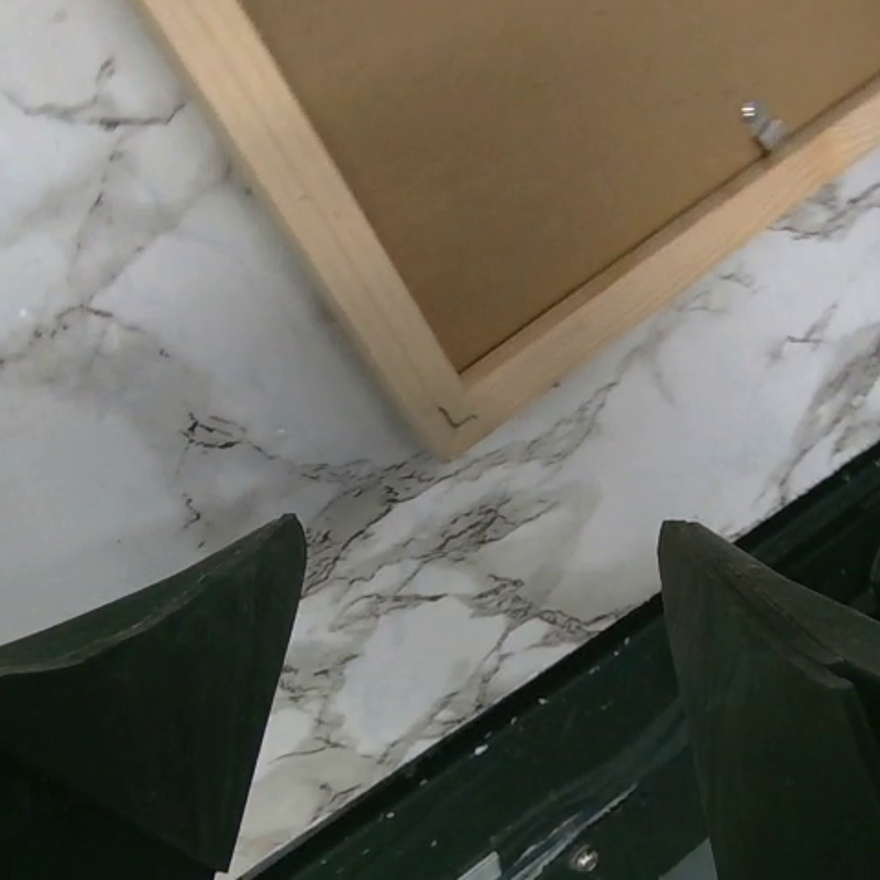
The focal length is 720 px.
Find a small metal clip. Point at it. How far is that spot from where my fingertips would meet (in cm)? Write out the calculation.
Where the fingertips would meet: pixel (485, 539), depth ~ 14.9 cm
Small metal clip: pixel (765, 127), depth ~ 20.6 cm
Ahead = object depth - fingertip depth = 20.6 - 14.9 = 5.7 cm
Right of the fingertips ~ 7.8 cm
Down from the fingertips ~ -11.2 cm
Straight-line distance = sqrt(ahead**2 + right**2 + down**2) = sqrt(5.7**2 + 7.8**2 + (-11.2)**2) = 14.8 cm
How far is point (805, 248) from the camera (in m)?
0.240
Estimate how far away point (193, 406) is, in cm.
16.7
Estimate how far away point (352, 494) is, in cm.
19.2
